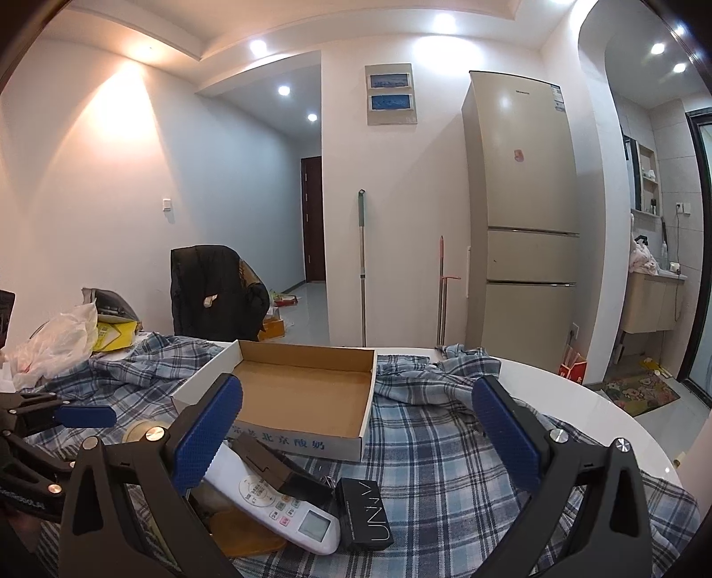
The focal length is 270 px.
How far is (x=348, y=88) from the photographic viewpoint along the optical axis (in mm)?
1485

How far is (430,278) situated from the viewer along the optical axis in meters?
1.680

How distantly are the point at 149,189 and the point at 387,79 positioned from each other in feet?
6.182

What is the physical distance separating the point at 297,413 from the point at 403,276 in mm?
1475

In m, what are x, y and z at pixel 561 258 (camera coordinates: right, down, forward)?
(1.004, -0.186, 1.043)

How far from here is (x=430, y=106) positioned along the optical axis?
1.412 m

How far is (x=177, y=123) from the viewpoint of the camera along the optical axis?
1.613m

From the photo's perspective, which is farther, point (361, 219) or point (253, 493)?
point (361, 219)

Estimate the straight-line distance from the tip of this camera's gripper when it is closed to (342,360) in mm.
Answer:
293

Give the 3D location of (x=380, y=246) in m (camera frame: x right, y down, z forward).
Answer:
(0.165, -0.317, 1.713)

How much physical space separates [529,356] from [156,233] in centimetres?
259.9

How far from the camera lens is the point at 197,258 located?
4.701 feet

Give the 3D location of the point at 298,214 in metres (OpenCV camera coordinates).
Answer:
(-0.942, -1.386, 4.371)

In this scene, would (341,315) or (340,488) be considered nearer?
(340,488)

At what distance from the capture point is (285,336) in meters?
2.448

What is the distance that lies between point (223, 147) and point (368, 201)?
1.851 m

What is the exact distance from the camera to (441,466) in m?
0.228

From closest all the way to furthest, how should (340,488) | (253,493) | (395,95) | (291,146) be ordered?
(253,493)
(340,488)
(395,95)
(291,146)

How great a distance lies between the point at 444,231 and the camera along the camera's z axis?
1.602 meters

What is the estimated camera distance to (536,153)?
942mm

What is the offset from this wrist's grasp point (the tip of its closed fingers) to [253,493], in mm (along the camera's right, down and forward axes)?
(-76, 109, 24)

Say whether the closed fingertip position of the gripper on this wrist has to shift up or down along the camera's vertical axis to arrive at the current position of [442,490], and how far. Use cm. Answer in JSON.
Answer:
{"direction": "down", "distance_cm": 14.3}

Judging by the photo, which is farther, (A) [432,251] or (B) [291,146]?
(B) [291,146]

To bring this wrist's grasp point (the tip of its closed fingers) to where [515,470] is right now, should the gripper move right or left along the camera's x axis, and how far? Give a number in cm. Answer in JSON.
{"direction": "right", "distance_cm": 5.2}

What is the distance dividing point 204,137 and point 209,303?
175.6 centimetres

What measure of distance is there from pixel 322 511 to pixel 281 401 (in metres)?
0.196

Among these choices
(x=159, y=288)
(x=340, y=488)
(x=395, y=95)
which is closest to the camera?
(x=340, y=488)
